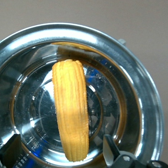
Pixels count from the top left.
closer to the fingers: the pot seen at column 144, row 108 or the corn seen at column 70, row 108
=> The corn.
